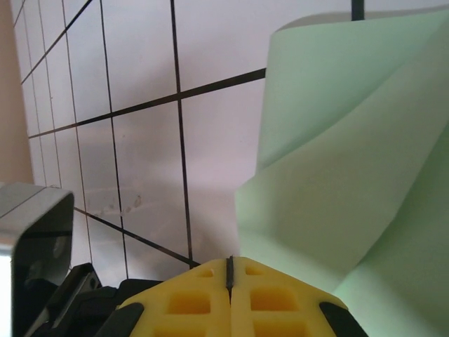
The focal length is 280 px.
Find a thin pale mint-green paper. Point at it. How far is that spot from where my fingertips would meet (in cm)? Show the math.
Where the fingertips would meet: at (230, 273), depth ≈ 9.3 cm
Thin pale mint-green paper: at (356, 112), depth ≈ 8.9 cm
Forward = object depth − fingertip depth = 8.9 − 9.3 = -0.4 cm
Right of the fingertips ≈ 4.1 cm
Down from the fingertips ≈ -5.3 cm
Distance = √(forward² + right² + down²) = √((-0.4)² + 4.1² + (-5.3)²) = 6.7 cm
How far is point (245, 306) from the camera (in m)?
0.06
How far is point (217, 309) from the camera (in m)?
0.06
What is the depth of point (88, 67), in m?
0.26
